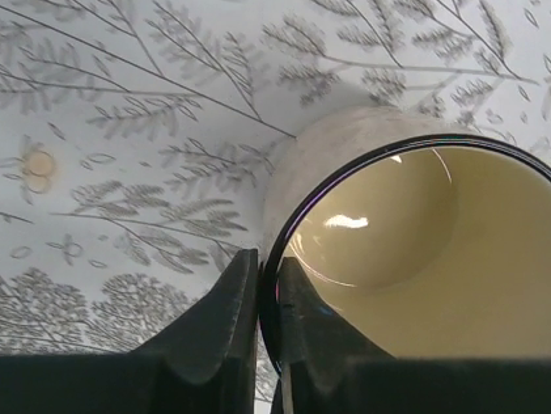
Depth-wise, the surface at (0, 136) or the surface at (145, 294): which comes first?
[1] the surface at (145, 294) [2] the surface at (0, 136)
2
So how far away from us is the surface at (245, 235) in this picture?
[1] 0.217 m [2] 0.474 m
1
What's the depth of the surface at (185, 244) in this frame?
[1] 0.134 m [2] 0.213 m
2
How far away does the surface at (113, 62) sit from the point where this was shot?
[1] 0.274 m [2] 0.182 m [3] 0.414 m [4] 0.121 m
2
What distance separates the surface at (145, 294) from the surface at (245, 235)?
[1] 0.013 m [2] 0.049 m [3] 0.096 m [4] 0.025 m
2
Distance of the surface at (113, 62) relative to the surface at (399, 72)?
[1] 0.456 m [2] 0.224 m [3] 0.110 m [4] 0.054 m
3
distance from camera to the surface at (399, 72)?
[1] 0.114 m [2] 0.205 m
2
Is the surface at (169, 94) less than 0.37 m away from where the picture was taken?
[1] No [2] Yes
2
